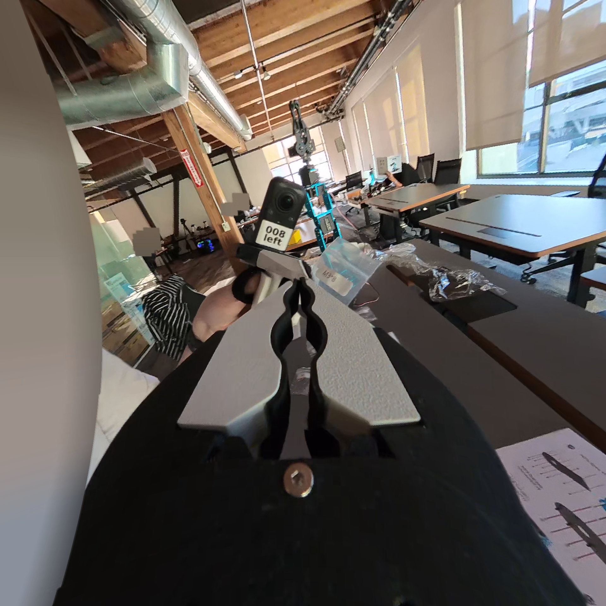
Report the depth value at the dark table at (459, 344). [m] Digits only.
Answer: 0.43
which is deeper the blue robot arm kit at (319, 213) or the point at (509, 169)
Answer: point at (509, 169)
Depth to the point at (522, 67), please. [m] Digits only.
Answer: 3.11
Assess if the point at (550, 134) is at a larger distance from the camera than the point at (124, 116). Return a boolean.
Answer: true
